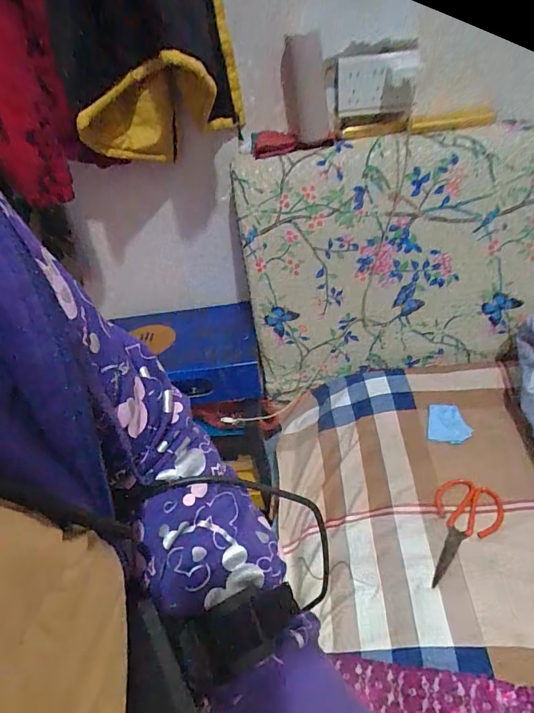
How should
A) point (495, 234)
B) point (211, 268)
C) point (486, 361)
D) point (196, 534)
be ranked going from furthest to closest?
1. point (211, 268)
2. point (486, 361)
3. point (495, 234)
4. point (196, 534)

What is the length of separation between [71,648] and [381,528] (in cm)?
68.8

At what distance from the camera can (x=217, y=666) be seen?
9.04 inches

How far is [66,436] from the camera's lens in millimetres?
223

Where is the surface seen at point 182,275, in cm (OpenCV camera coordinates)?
(-22.4, -21.4, 114.2)

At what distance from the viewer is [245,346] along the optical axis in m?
0.967

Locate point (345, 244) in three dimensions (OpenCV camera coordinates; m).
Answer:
(0.150, -0.213, 0.821)

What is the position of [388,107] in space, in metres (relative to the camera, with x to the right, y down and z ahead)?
(0.211, -0.431, 0.747)

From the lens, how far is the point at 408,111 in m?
0.742

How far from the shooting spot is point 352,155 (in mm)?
746

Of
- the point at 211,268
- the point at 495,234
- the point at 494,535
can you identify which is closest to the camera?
the point at 494,535

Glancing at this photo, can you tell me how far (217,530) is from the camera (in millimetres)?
261

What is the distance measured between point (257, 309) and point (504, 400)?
54.2 cm

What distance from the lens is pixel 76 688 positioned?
0.449 feet

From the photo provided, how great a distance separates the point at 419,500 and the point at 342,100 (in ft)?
2.335

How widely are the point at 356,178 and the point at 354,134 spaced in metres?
0.084

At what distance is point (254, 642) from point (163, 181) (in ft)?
3.465

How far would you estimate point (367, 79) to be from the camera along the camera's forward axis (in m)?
0.704

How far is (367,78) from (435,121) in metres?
0.137

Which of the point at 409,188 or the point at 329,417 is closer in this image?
the point at 409,188

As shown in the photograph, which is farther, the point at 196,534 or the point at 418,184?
the point at 418,184

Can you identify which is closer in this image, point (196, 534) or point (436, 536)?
point (196, 534)

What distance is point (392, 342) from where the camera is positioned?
0.931 metres
